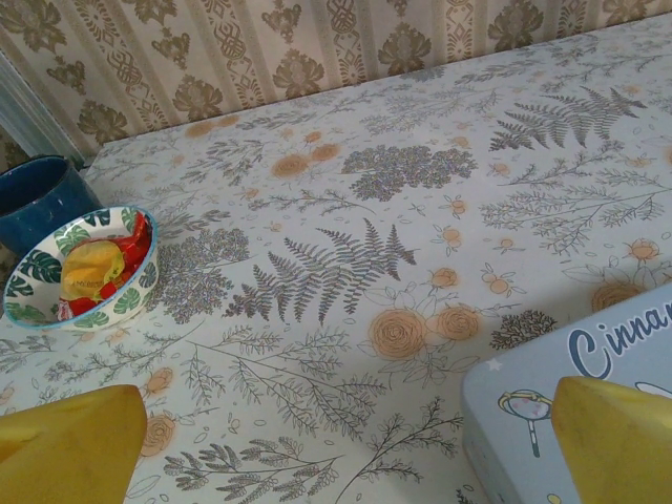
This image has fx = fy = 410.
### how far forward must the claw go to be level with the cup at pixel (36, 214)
24.7 centimetres

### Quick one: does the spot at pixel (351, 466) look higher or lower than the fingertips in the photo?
lower

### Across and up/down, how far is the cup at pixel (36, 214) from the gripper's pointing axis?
25.6 centimetres to the left, 4.7 centimetres down

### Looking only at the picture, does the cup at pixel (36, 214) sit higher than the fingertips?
yes

